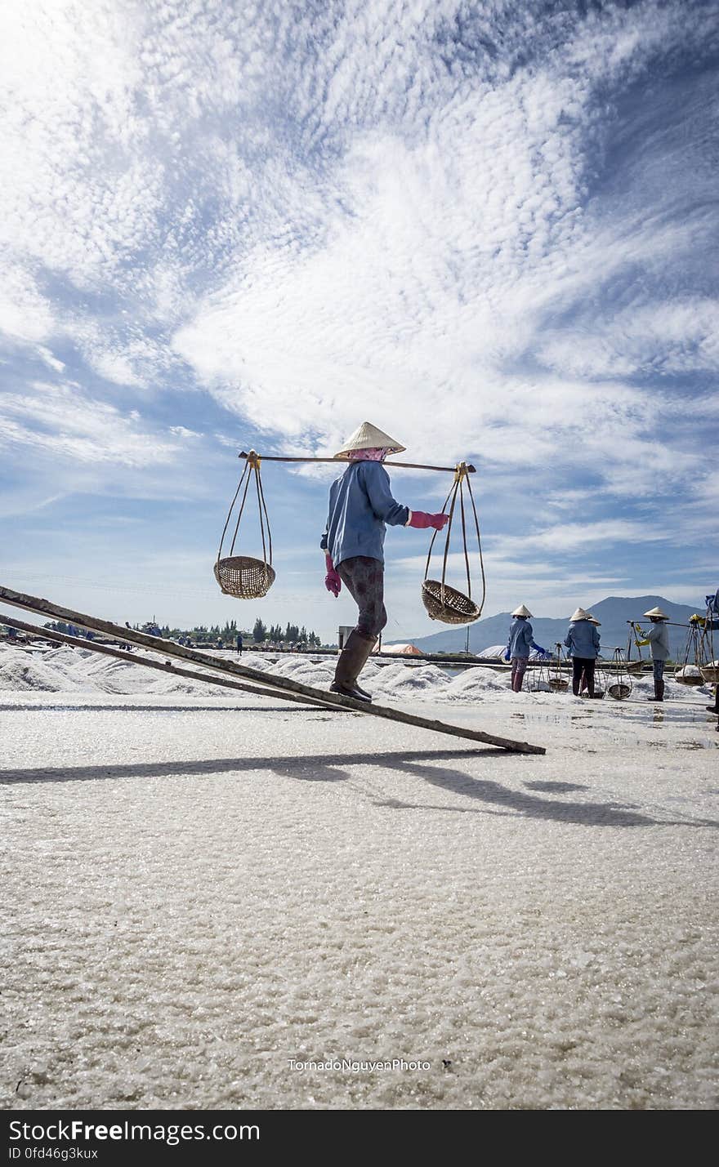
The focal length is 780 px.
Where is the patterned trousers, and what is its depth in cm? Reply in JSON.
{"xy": [365, 593], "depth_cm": 449.8}
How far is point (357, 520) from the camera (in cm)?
456.4
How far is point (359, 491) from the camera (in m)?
4.599
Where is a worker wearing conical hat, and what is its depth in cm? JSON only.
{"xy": [364, 543], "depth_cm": 453.3}
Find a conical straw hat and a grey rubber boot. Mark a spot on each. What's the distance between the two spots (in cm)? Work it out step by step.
Conical straw hat: at (369, 441), depth ≈ 479.0 cm
Grey rubber boot: at (353, 666), depth ≈ 443.2 cm
Difference in the image plane ≈ 135.6 cm
Depth difference = 479.0 − 443.2 = 35.8 cm
Total distance = √(difference in the image plane² + depth difference²) = √(135.6² + 35.8²) = 140.2 cm
